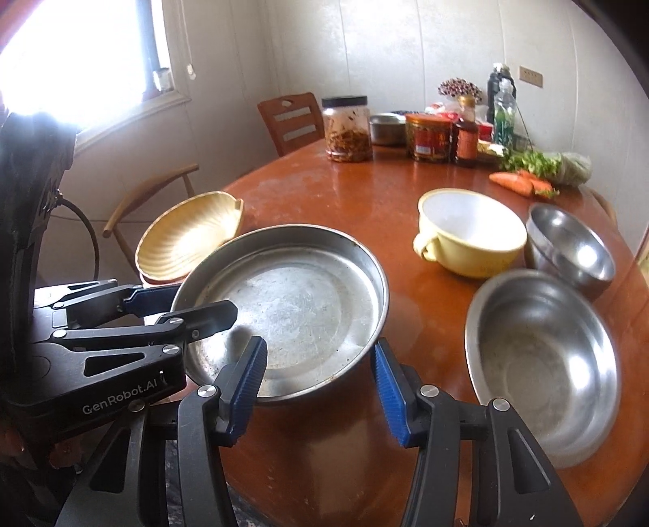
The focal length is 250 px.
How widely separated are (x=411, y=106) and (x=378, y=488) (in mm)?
1352

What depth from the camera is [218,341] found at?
148 millimetres

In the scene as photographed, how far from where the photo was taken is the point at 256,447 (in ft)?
0.41

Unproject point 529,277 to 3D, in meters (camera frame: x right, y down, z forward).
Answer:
(0.158, 0.001, 0.140)

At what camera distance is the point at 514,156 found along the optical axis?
1.193ft

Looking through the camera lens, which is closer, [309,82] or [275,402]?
[275,402]

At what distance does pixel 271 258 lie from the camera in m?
0.19

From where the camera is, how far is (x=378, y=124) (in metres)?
0.50

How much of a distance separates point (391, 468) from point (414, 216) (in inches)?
10.69

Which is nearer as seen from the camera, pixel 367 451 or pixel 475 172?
pixel 367 451

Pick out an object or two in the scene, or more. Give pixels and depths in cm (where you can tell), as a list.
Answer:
- small steel bowl (571, 247)
- wide steel pan (300, 299): 16.6 cm
- yellow handled bowl (471, 231): 23.9 cm
- larger steel bowl (543, 364)
- yellow shell-shaped plate (190, 234): 28.7 cm

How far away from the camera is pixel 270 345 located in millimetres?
145

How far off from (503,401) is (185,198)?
3.968 feet

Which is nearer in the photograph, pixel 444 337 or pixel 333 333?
pixel 333 333

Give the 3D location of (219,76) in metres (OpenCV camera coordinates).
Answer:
(-0.494, -0.990, 0.860)

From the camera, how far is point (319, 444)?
12.3cm

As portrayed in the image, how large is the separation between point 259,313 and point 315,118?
1391mm

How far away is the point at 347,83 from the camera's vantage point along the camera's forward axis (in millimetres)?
1027
